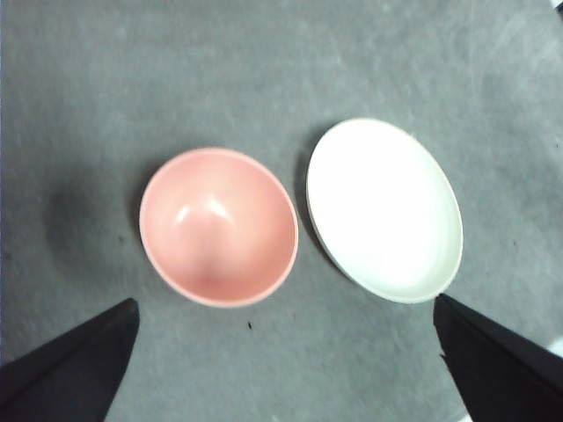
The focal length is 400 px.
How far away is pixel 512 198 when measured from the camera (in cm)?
57.0

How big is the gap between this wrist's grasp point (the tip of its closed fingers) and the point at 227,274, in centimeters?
21.1

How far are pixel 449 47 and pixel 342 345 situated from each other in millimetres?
506

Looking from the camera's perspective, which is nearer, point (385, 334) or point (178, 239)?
point (178, 239)

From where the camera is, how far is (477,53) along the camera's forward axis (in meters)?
0.67

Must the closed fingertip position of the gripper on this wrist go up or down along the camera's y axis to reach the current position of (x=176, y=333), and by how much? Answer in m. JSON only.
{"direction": "down", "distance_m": 0.065}

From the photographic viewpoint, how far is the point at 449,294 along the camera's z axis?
0.45 metres

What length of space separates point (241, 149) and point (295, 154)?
0.197 feet

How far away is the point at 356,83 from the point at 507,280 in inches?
12.25

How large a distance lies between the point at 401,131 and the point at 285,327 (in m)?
0.27

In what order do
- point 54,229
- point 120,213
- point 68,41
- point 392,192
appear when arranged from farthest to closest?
point 392,192, point 68,41, point 120,213, point 54,229

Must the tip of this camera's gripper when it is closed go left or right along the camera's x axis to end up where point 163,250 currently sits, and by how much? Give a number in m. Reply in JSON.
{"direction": "left", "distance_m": 0.095}

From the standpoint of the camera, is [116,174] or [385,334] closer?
[116,174]

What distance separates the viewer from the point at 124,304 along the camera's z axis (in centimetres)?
11.6

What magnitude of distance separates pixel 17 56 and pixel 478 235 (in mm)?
523

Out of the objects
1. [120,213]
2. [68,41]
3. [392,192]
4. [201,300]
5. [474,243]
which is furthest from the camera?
[474,243]

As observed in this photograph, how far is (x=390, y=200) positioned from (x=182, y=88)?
0.821ft

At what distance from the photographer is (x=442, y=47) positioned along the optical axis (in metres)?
0.62

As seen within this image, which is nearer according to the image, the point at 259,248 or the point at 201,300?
the point at 201,300

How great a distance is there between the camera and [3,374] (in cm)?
8.1

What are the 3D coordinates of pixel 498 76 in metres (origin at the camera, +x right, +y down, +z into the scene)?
(0.352, -0.227, 0.672)

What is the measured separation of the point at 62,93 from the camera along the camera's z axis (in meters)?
0.33

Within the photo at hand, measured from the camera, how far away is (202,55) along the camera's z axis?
0.41 metres

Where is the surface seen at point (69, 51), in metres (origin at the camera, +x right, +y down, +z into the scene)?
(-0.190, -0.139, 0.347)

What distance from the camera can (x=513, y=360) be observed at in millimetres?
84

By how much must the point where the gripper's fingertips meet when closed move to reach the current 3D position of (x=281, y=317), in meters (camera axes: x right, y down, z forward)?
(-0.006, 0.064, 0.229)

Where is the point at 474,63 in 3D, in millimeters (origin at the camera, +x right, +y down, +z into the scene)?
(302, -240, 651)
